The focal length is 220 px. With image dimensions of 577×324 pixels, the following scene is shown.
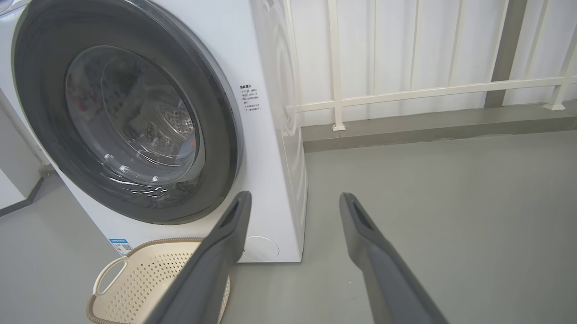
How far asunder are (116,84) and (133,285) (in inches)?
19.05

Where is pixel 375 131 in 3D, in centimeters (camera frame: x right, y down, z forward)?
(41.7, -14.6, 107.1)

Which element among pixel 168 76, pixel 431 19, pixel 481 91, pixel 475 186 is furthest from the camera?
pixel 481 91

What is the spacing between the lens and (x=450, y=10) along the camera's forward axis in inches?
35.22

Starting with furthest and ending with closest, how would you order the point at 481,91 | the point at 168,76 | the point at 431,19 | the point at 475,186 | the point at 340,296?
the point at 481,91, the point at 431,19, the point at 475,186, the point at 340,296, the point at 168,76

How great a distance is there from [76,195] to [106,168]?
157 mm

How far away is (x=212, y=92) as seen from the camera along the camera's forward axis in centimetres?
34.6

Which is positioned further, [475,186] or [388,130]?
[388,130]

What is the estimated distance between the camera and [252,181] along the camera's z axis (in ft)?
1.512

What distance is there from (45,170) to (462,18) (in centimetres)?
228.2

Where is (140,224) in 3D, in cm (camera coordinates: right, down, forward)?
(-38.4, 16.4, 57.2)

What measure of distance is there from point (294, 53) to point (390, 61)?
43.4 centimetres

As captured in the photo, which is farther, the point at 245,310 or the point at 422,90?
the point at 422,90

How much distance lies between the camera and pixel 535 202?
63.2 centimetres

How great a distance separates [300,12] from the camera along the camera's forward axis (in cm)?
91.7

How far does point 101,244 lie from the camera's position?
2.550ft

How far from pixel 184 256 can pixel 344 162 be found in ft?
2.369

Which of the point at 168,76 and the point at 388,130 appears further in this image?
the point at 388,130

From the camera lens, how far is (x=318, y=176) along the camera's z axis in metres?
0.951

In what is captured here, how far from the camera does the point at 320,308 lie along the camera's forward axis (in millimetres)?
484

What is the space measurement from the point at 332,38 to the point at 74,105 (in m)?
0.876

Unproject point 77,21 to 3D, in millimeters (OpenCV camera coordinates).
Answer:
(-331, -222, 328)

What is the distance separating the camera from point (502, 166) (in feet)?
2.660
